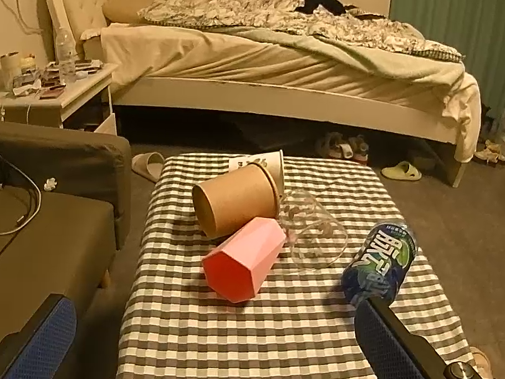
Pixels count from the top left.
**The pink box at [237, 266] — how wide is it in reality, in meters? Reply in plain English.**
A grasp on the pink box at [237, 266] requires a jaw opening of about 0.057 meters.

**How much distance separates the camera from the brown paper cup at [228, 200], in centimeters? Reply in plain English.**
The estimated depth of the brown paper cup at [228, 200] from the camera is 40.1 centimeters.

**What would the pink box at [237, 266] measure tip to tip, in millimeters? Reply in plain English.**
The estimate for the length of the pink box at [237, 266] is 104 millimeters.

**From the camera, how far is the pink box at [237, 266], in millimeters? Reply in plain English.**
Looking through the camera, the pink box at [237, 266] is about 335 millimeters away.

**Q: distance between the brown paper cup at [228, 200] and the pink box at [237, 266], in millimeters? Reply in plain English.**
The estimated distance from the pink box at [237, 266] to the brown paper cup at [228, 200] is 93 millimeters.

